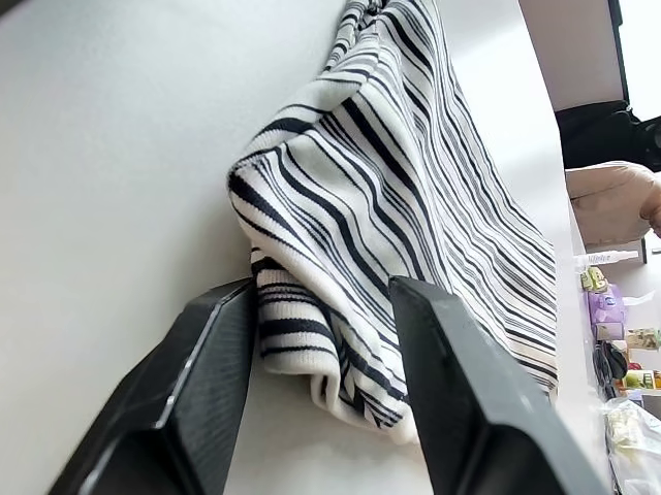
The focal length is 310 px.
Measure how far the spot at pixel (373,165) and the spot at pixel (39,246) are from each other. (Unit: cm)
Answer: Around 9.9 centimeters.
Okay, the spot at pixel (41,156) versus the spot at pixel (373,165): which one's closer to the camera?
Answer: The spot at pixel (41,156).
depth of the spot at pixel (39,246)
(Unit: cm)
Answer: Around 6.9 centimeters.
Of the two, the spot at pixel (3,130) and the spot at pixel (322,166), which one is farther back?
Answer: The spot at pixel (322,166).
